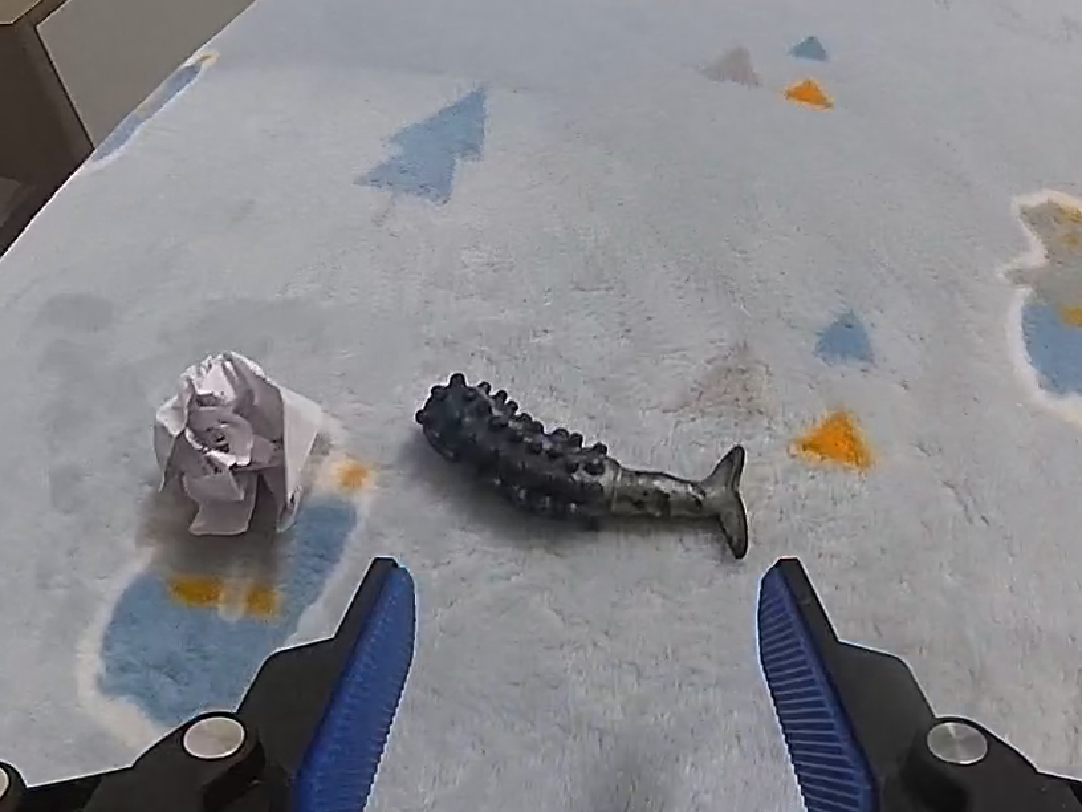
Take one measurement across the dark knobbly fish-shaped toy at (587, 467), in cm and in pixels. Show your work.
True span ≈ 7.5 cm
Edges: (415, 422), (746, 510)
Span in pixels = √((746 − 415)² + (510 − 422)²) = 342 px
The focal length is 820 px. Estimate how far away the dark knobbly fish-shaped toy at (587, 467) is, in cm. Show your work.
Depth = focal length × true span ÷ span in pixels = 820 × 7.5 ÷ 342 = 18.0 cm
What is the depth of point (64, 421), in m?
0.192
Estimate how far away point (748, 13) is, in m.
0.285
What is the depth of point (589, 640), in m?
0.159
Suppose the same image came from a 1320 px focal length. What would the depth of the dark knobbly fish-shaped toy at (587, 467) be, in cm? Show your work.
Depth = focal length × true span ÷ span in pixels = 1320 × 7.5 ÷ 342 = 28.9 cm
